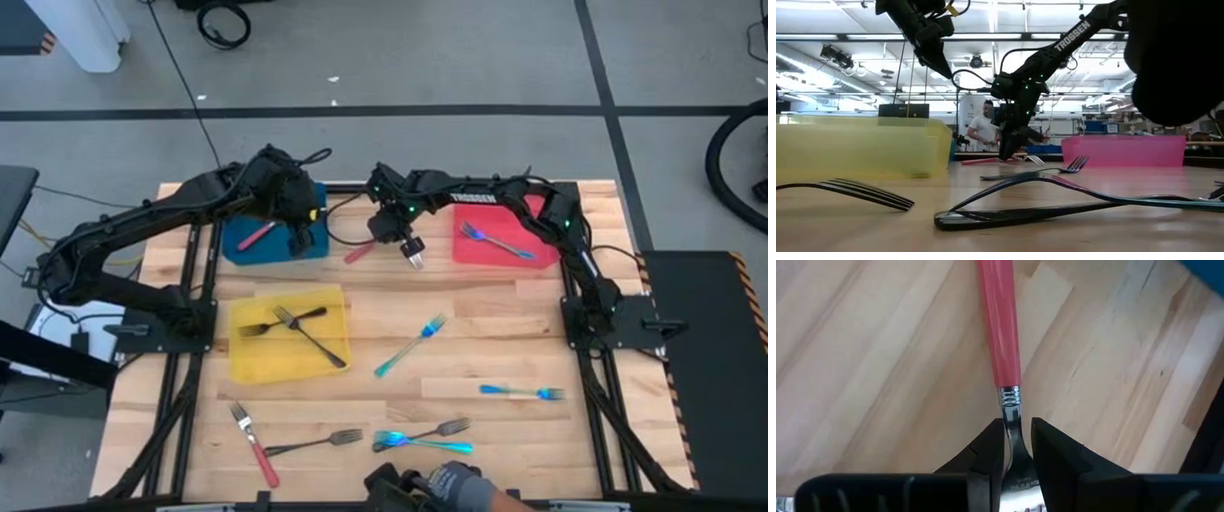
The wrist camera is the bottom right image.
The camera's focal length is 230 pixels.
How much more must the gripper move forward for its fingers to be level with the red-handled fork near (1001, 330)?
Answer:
The red-handled fork near (1001, 330): 13 millimetres.
